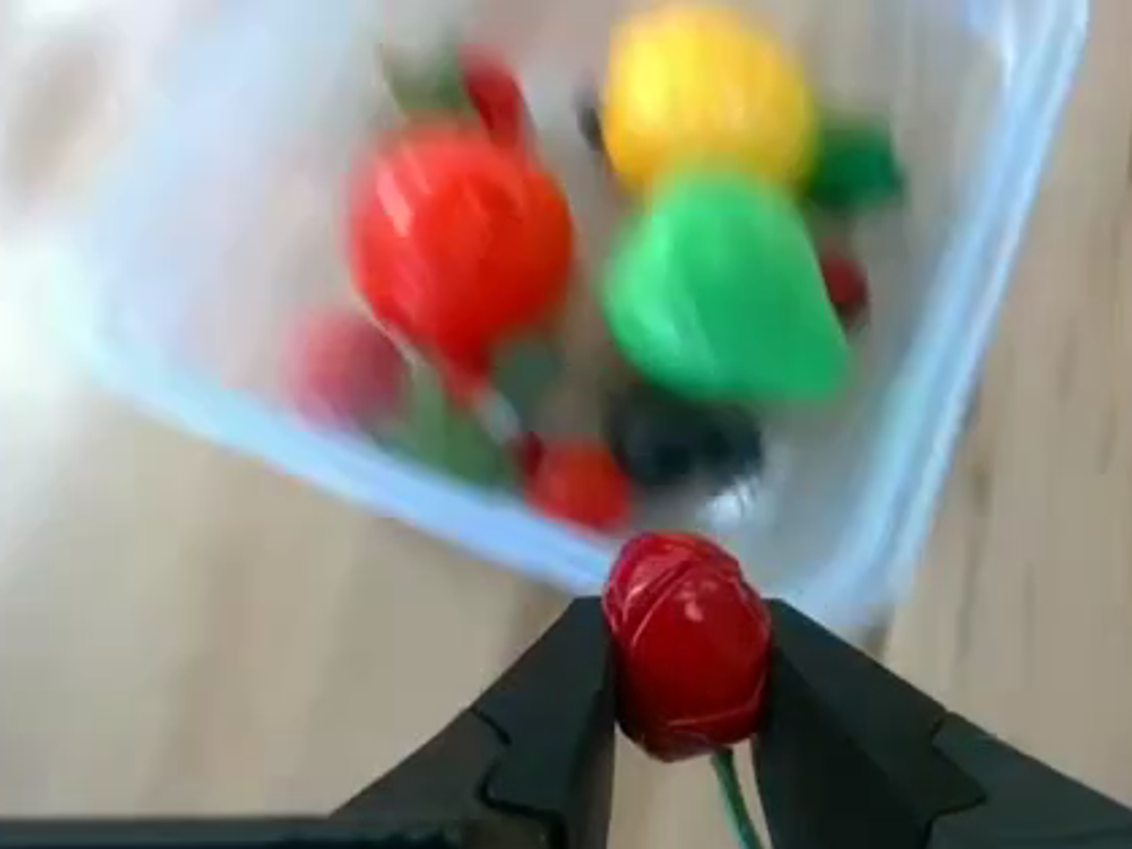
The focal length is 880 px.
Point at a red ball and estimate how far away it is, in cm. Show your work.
Pixel: (683, 607)
Edge pixels: (675, 535), (705, 751)
Span in pixels = √((705 − 675)² + (751 − 535)²) = 218 px
Physical span ≈ 2.3 cm
Depth = focal length × physical span / span in pixels = 880 × 2.3 / 218 = 9.3 cm
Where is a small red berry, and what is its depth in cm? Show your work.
Pixel: (575, 489)
Edge pixels: (537, 466), (631, 501)
Span in pixels = √((631 − 537)² + (501 − 466)²) = 100 px
Physical span ≈ 2.2 cm
Depth = focal length × physical span / span in pixels = 880 × 2.2 / 100 = 19.4 cm
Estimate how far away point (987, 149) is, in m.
0.249
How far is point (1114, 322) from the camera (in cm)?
23.0
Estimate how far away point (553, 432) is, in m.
0.223
